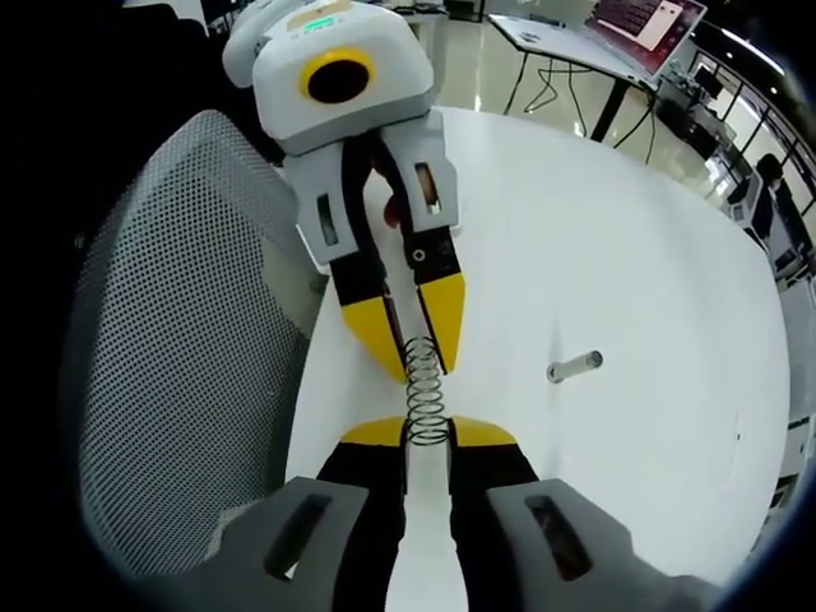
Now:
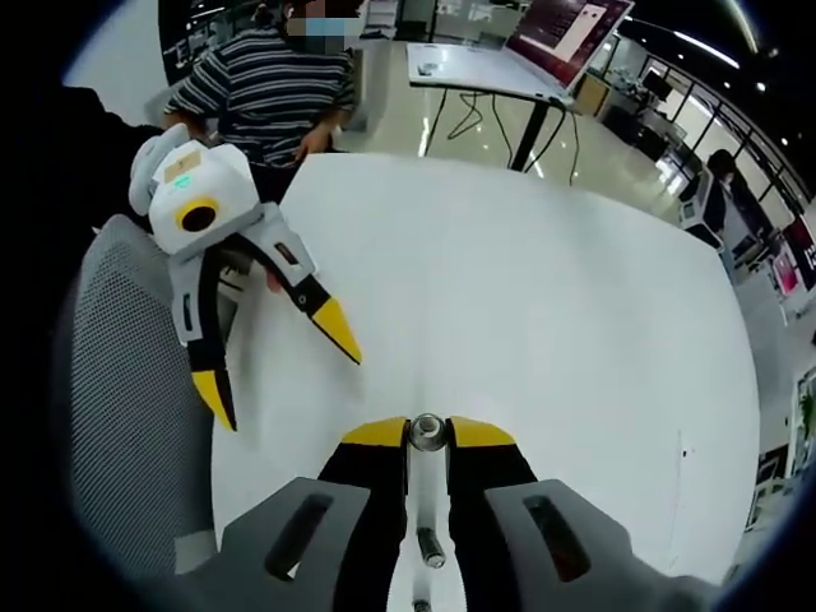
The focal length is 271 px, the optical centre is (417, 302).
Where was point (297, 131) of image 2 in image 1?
hidden
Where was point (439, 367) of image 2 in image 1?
[574, 313]
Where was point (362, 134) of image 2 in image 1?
hidden
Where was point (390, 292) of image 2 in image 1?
[522, 235]
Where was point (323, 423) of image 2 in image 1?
[458, 368]
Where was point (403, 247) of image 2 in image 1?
[527, 196]
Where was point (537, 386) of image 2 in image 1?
[648, 343]
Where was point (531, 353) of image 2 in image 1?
[642, 311]
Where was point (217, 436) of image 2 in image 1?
[310, 387]
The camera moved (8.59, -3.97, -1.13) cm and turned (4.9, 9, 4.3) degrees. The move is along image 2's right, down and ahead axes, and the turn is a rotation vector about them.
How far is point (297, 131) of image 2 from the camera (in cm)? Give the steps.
Match in image 1: hidden, so can't triangulate
Estimated depth ≈ 63.7 cm
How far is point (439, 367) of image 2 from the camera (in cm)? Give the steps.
Match in image 1: (574, 313)
Lens distortion: too large to triangulate
Estimated depth ≈ 24.1 cm
